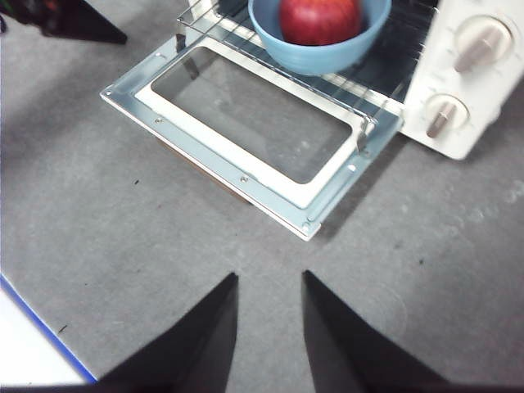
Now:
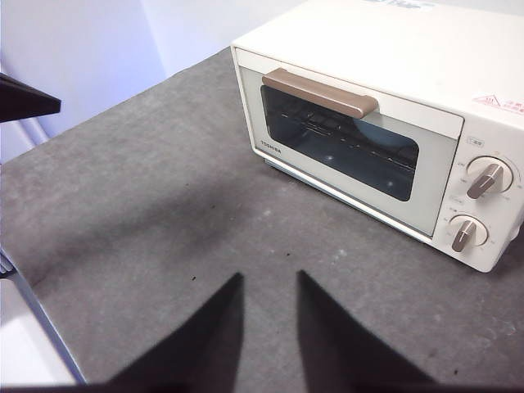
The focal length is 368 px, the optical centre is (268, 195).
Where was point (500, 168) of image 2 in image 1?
[498, 31]
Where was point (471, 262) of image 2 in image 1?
[444, 149]
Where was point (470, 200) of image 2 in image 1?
[454, 75]
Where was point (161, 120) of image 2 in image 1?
out of view
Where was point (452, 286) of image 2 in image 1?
[420, 175]
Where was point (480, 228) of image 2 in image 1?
[460, 110]
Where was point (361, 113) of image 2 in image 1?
out of view
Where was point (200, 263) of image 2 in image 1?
[143, 165]
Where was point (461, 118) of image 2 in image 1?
out of view
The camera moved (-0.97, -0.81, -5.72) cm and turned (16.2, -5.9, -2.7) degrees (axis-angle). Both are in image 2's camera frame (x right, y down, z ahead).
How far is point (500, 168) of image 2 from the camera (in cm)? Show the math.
In image 1: (498, 31)
Lens distortion: small
Without the rotation = (498, 31) rotated by (-16.2, 5.9, 2.7) degrees = (539, 149)
Disparity in x = 539 - 500 = 39 px
Pixels from centre = 539 - 268 = 271 px
Depth = (focal length * move right - pixels from centre * move ahead) / disparity = (368 * (-0.97) - 271 * (-5.72)) / 39 = (-356.96 - (-1550.12)) / 39 = 1193.16 / 39 = 30.6 cm
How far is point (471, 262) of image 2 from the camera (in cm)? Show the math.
In image 1: (444, 149)
Lens distortion: small
Without the rotation = (444, 149) rotated by (-16.2, 5.9, 2.7) degrees = (495, 264)
Disparity in x = 495 - 471 = 24 px
Pixels from centre = 495 - 268 = 227 px
Depth = (focal length * move right - pixels from centre * move ahead) / disparity = (368 * (-0.97) - 227 * (-5.72)) / 24 = (-356.96 - (-1298.44)) / 24 = 941.48 / 24 = 39.2 cm
